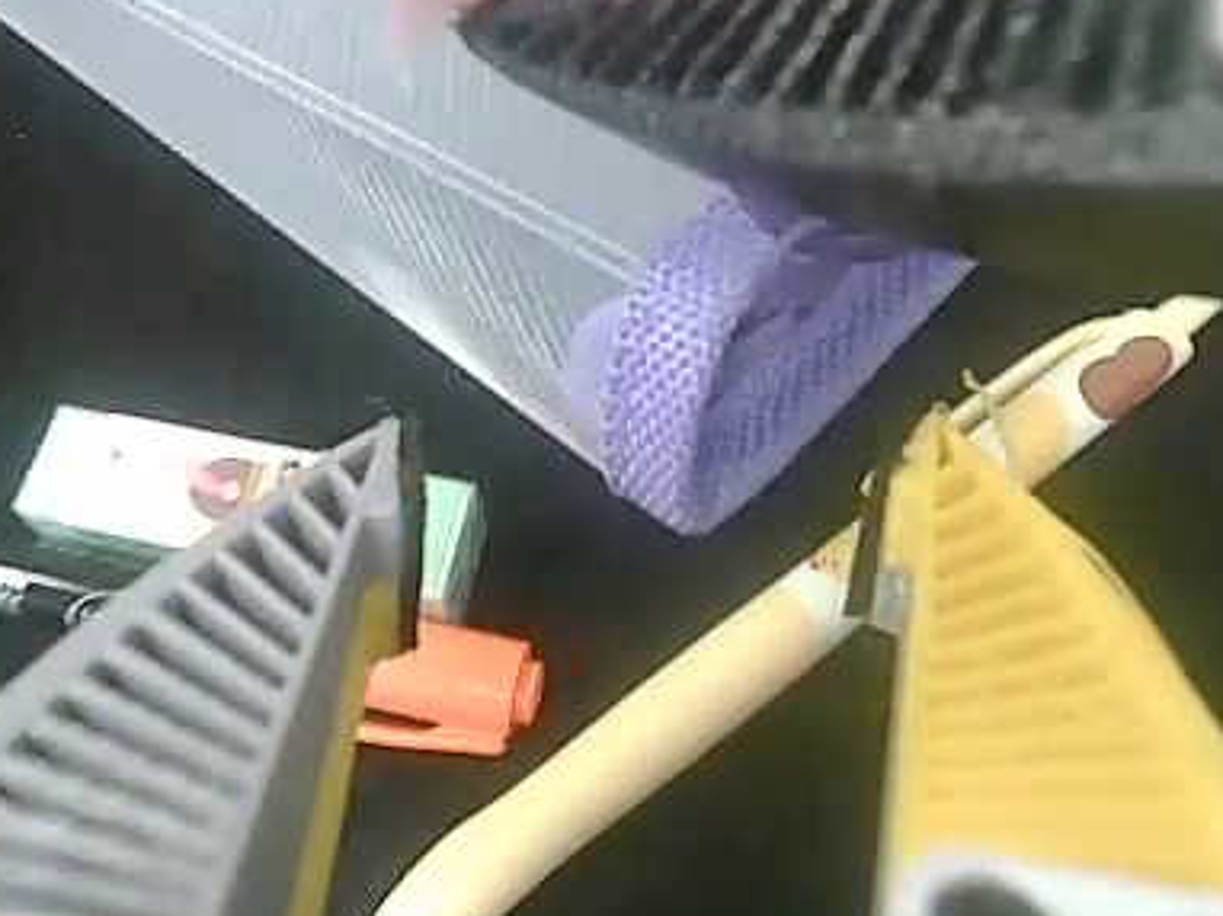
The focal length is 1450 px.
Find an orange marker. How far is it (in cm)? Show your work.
Location: (472, 683)
Opposite edges: (443, 750), (465, 628)
Apparent span = sqrt((465 - 443)**2 + (750 - 628)**2) = 124 px
Actual span ~ 1.5 cm
Distance from the camera = focal length * actual span / apparent span = 1450 * 1.5 / 124 = 17.5 cm
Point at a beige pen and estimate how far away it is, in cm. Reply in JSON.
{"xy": [1083, 379], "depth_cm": 19.2}
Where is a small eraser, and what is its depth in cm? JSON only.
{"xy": [129, 482], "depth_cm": 20.2}
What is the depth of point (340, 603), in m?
0.10
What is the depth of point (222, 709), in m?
0.09
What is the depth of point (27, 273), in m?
0.24
